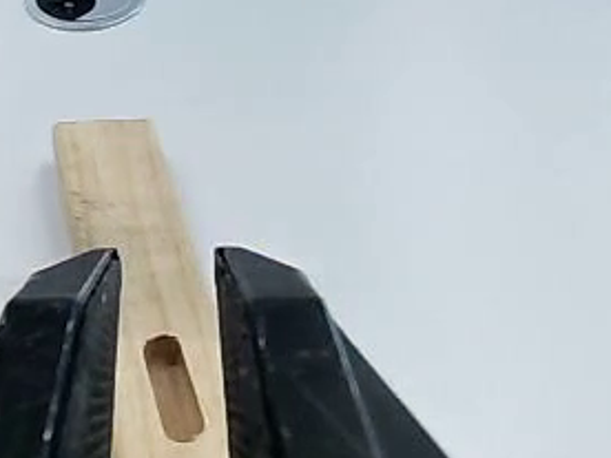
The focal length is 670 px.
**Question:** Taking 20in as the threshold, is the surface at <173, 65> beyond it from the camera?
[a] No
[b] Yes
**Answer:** [a] No

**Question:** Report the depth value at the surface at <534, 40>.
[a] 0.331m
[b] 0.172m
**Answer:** [a] 0.331m

